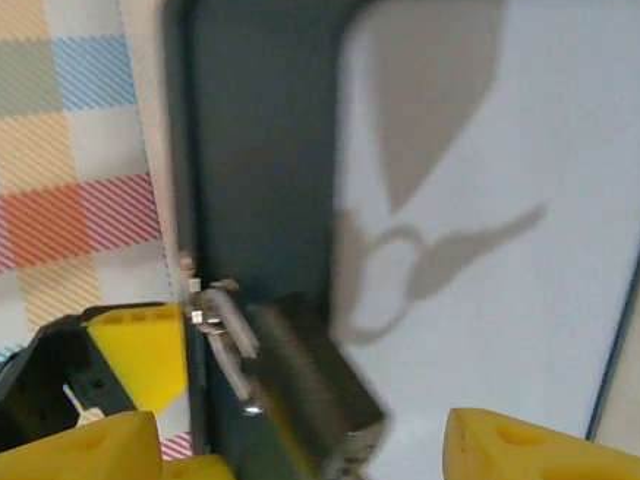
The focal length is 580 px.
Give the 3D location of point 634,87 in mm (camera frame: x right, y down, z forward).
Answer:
(80, -39, 148)

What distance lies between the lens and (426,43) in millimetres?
106

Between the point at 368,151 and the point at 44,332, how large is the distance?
21.4 cm

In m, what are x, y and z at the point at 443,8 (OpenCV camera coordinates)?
(0.022, -0.043, 0.105)

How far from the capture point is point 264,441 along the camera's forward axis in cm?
15.0

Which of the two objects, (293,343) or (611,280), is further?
(611,280)

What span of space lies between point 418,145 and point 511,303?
62 millimetres

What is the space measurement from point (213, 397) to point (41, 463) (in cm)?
10.8

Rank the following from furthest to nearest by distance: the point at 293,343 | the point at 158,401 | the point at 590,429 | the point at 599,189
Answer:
the point at 158,401, the point at 590,429, the point at 599,189, the point at 293,343

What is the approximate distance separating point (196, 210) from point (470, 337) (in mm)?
79

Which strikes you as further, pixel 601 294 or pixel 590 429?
pixel 590 429

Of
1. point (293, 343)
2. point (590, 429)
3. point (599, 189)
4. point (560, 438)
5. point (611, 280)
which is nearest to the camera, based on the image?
point (560, 438)

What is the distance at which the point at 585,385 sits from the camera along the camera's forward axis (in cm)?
19.8

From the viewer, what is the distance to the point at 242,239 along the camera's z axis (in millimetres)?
137

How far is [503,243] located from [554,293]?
33 mm

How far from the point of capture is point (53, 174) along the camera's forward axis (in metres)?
0.664

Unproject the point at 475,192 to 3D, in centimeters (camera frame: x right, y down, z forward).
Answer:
(3.4, -1.1, 12.9)

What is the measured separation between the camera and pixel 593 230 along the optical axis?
6.43 inches

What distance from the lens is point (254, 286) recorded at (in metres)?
0.138

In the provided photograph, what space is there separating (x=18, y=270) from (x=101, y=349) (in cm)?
46.2

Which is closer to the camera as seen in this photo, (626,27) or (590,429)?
(626,27)

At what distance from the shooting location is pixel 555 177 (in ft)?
0.474

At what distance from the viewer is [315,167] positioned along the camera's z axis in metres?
0.107
